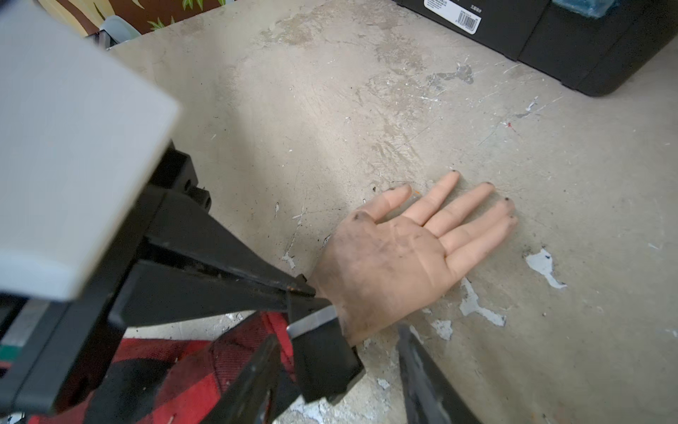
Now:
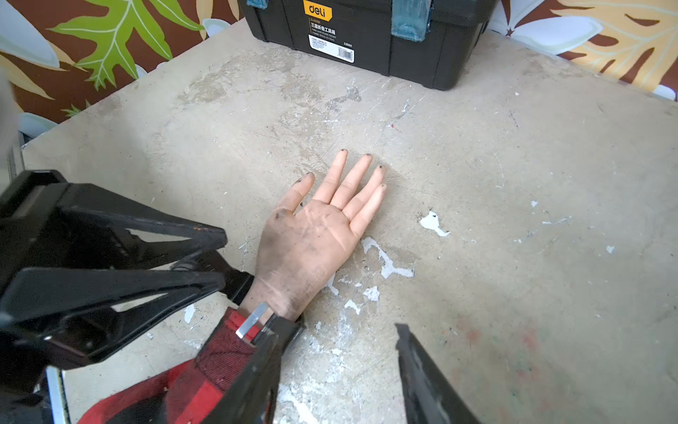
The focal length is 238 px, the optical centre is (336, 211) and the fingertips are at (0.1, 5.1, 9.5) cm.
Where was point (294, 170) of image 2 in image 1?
[373, 146]
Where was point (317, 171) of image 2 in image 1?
[401, 156]
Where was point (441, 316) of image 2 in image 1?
[533, 393]
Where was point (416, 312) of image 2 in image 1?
[499, 374]
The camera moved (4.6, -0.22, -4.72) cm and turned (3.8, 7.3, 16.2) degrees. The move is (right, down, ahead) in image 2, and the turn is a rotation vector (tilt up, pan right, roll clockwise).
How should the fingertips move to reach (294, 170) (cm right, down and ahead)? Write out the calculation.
In image 1: (373, 146)
Lens distortion: small
With the camera's turn undone = (373, 146) rotated by (-3.8, -7.3, -16.2) degrees = (326, 160)
Disparity in x = 326 - 294 = 32 px
Pixels from centre = 326 - 336 = -10 px
Depth = (focal length * move right - pixels from centre * move ahead) / disparity = (238 * 4.6 - (-10) * (-4.72)) / 32 = (1094.8 - 47.2) / 32 = 1047.6 / 32 = 32.7 cm
Right of the camera ~ -5.8 cm
Down from the camera ~ -5.2 cm
Offset = (right, down, depth) - fingertips = (-5.8, -5.2, 32.7) - (0.1, 5.1, 9.5) = (-5.9, -10.3, 23.2) cm
Is that point where the fingertips would close? no
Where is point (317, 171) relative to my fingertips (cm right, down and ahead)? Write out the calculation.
In image 1: (401, 156)
Lens distortion: small
With the camera's turn undone = (401, 156) rotated by (-3.8, -7.3, -16.2) degrees = (354, 162)
Disparity in x = 354 - 317 = 37 px
Pixels from centre = 354 - 336 = 18 px
Depth = (focal length * move right - pixels from centre * move ahead) / disparity = (238 * 4.6 - 18 * (-4.72)) / 37 = (1094.8 - (-84.96)) / 37 = 1179.76 / 37 = 31.9 cm
Right of the camera ~ -2.6 cm
Down from the camera ~ -5.0 cm
Offset = (right, down, depth) - fingertips = (-2.6, -5.0, 31.9) - (0.1, 5.1, 9.5) = (-2.7, -10.1, 22.4) cm
Is that point where the fingertips would close? no
